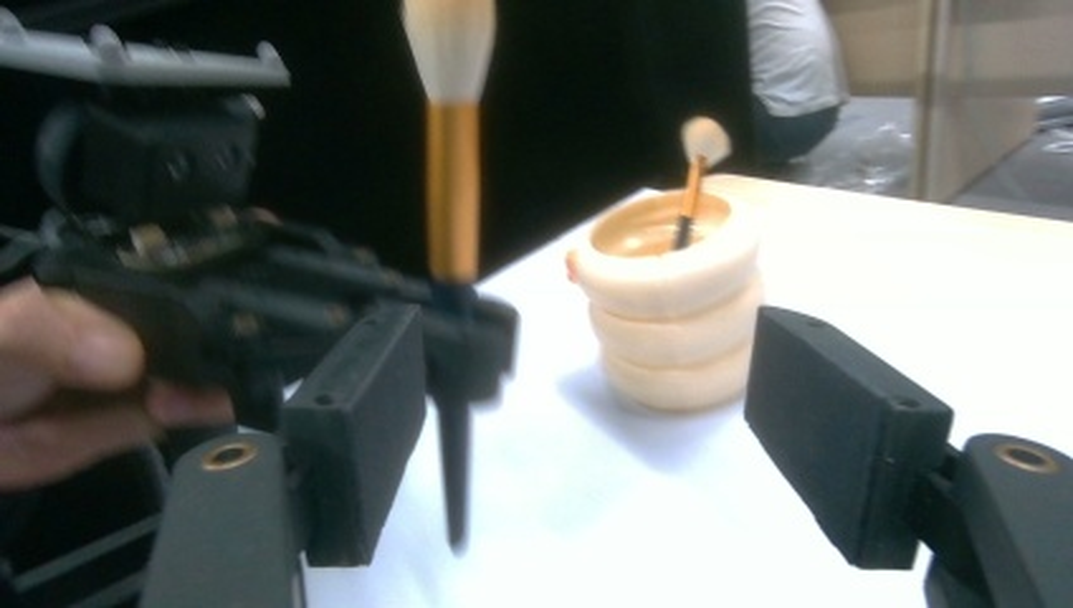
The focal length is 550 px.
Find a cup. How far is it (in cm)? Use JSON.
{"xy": [676, 297], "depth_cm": 26.6}
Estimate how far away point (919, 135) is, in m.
1.465
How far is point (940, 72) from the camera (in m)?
1.372
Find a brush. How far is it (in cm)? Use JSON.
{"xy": [704, 143], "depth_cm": 31.0}
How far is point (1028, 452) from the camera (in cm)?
6.7
